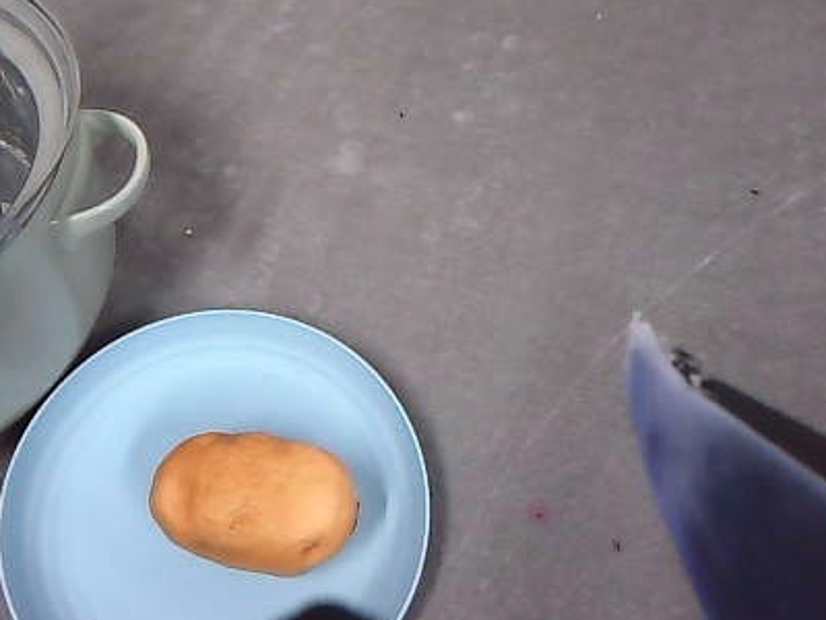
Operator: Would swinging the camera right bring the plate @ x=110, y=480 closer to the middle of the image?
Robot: no
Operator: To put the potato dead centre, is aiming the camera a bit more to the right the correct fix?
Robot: no
